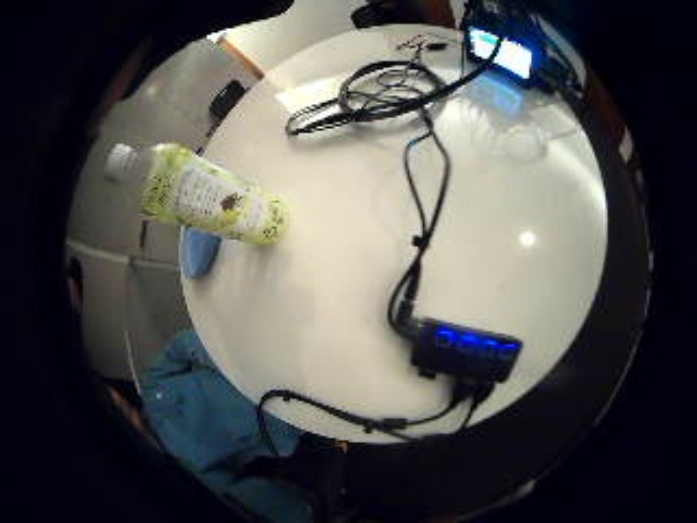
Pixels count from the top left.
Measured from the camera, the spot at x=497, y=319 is 103 mm away.
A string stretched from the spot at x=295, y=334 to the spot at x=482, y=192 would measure 245 mm.
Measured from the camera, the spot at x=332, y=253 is 168 mm away.
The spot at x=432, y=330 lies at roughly 108 mm from the camera.
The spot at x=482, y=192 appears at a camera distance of 123 mm.
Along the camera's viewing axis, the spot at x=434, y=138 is 140 mm out.
